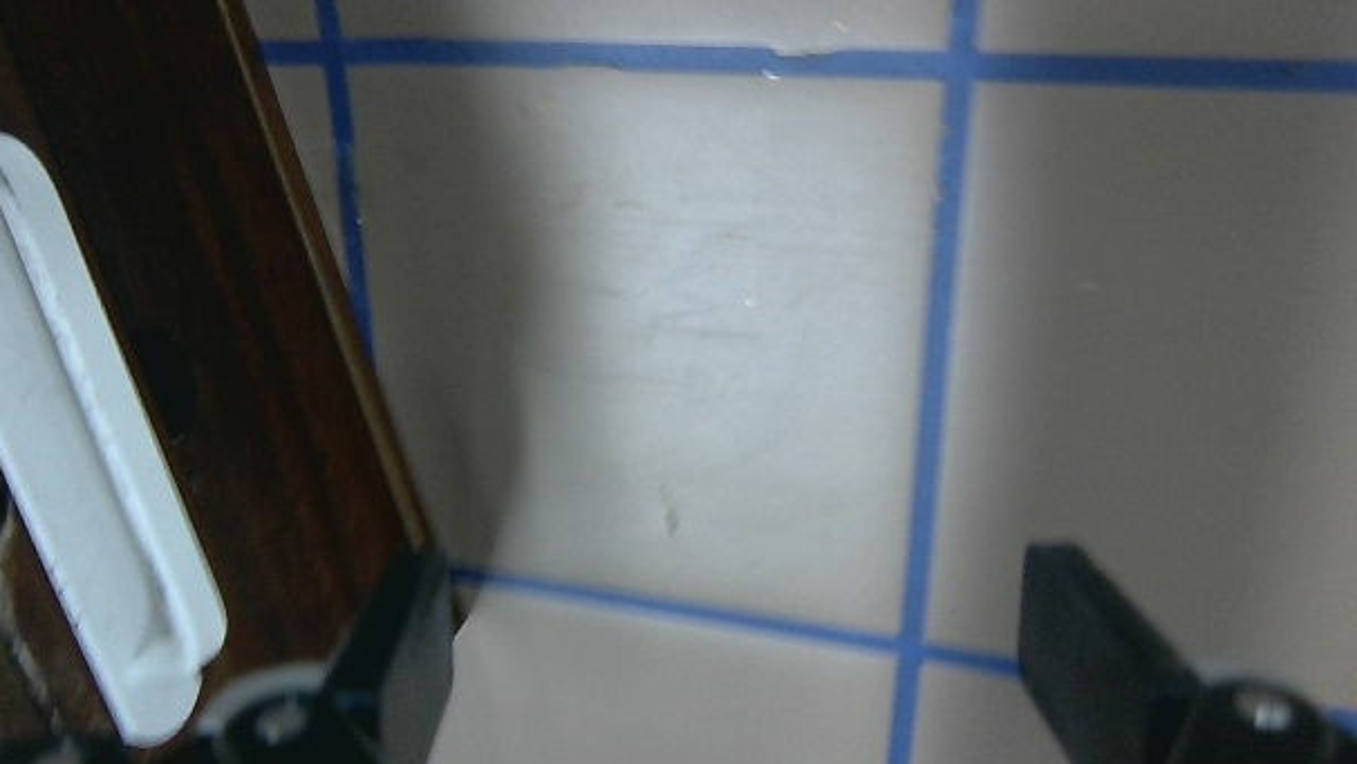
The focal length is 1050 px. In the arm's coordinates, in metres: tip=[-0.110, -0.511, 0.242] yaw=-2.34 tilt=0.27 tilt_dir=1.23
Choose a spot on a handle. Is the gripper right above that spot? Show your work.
Handle: pixel (10, 290)
Spot straight below the gripper: (866, 222)
Gap right in the image ≈ -0.212 m
Gap up in the image ≈ 0.011 m (measured parallel to the ground, though from here the point appears below the landing spot)
Image right, in the arm's axes = (cos(yaw), sin(yaw)) = (cos(-2.34), sin(-2.34)) = (-0.696, -0.718)
Image up, in the arm's axes = (-sin(yaw), cos(yaw)) = (0.718, -0.696)
Move = gap right × image right + gap up × image up = -0.212 × (-0.696, -0.718) + 0.011 × (0.718, -0.696) = (0.155, 0.145) m
Goal = tip + move = (-0.110, -0.511) + (0.155, 0.145) = (0.045, -0.366) m
Distance to move = √(0.155² + 0.145²) = 0.212 m
Lined up (within 0.02 m)? 0.212 ≥ 0.02, so no
